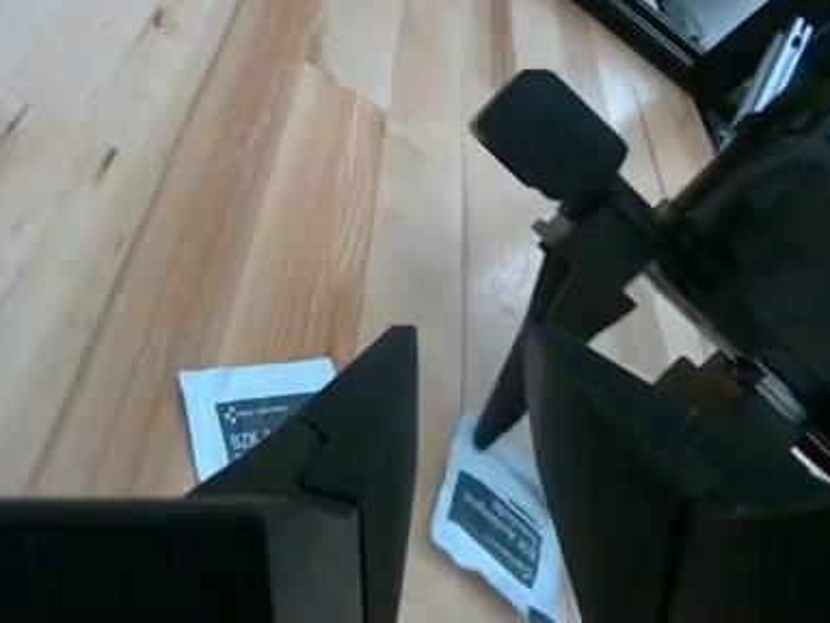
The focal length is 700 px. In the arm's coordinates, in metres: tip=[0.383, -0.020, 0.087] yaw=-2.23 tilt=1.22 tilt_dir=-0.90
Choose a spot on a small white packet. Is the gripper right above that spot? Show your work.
Small white packet: at (243, 399)
Spot straight below the gripper: (230, 567)
Offset right in the picture ≈ -0.006 m
Offset up in the picture ≈ 0.044 m
Picture right, in the arm's axes = (cos(yaw), sin(yaw)) = (cos(-2.23), sin(-2.23)) = (-0.612, -0.790)
Picture up, in the arm's axes = (-sin(yaw), cos(yaw)) = (0.790, -0.612)
Move = offset right × picture right + offset up × picture up = -0.006 × (-0.612, -0.790) + 0.044 × (0.790, -0.612) = (0.038, -0.022) m
Target = tip + move = (0.383, -0.020) + (0.038, -0.022) = (0.421, -0.042) m
Length of the move = √(0.038² + (-0.022)²) = 0.044 m
Lined up (within 0.02 m)? 0.044 ≥ 0.02, so no
